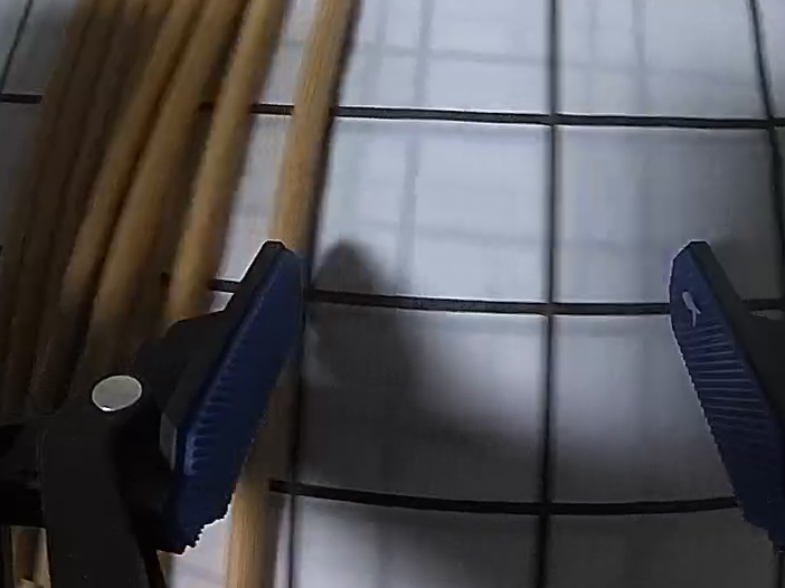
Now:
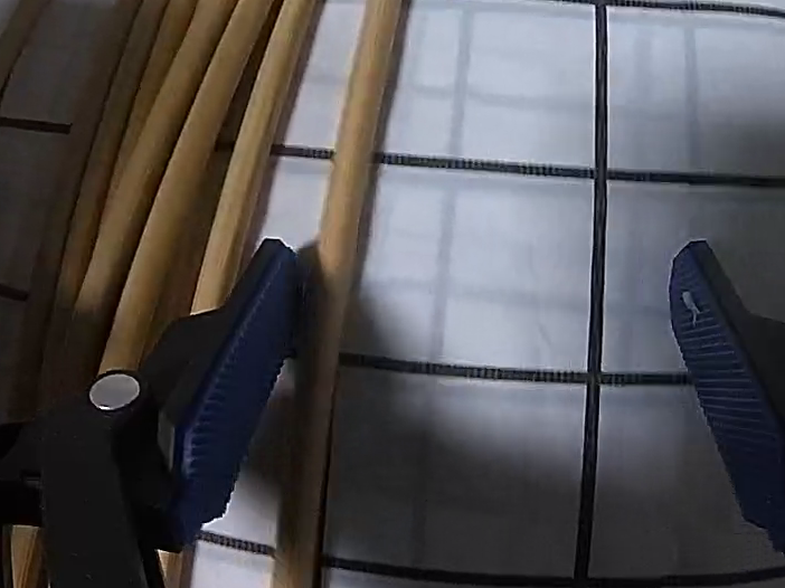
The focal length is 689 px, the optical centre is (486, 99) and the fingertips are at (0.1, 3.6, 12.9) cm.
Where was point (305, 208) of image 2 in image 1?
[279, 160]
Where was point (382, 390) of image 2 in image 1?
[348, 324]
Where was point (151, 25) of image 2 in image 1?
[140, 3]
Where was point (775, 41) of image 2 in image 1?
out of view
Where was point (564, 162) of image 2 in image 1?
[521, 110]
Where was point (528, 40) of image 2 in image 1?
[487, 2]
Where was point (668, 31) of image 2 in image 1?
out of view
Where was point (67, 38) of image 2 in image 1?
[66, 20]
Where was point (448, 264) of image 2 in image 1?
[412, 205]
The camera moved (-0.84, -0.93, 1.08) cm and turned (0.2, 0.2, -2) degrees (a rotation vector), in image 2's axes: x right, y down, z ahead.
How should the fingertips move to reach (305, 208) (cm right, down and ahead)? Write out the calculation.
Match in image 1: (279, 160)
Lens distortion: small
With the camera's turn undone = (279, 160) rotated by (-0.2, -0.2, 2) degrees = (274, 155)
Disparity in y = 155 - 208 = -53 px
Pixels from centre = 155 - 99 = 56 px
Depth = (focal length * move down - pixels from centre * move ahead) / disparity = (689 * (-0.93) - 56 * 1.08) / (-53) = (-640.77 - 60.48) / (-53) = -701.25 / (-53) = 13.2 cm
Right of the camera ~ -3.6 cm
Down from the camera ~ 2.2 cm
From the fingertips = (right, down, depth) - fingertips = (-3.6, 2.2, 13.2) - (0.1, 3.6, 12.9) = (-3.7, -1.4, 0.3) cm
Is that point where the fingertips would close? maybe
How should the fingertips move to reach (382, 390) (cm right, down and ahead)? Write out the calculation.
Match in image 1: (348, 324)
Lens distortion: too large to triangulate
Depth by eye ~ 11.4 cm
Right of the camera ~ -1.8 cm
Down from the camera ~ 5.2 cm
From the fingertips = (right, down, depth) - fingertips = (-1.8, 5.2, 11.4) - (0.1, 3.6, 12.9) = (-1.9, 1.6, -1.5) cm
Is that point where the fingertips would close? maybe
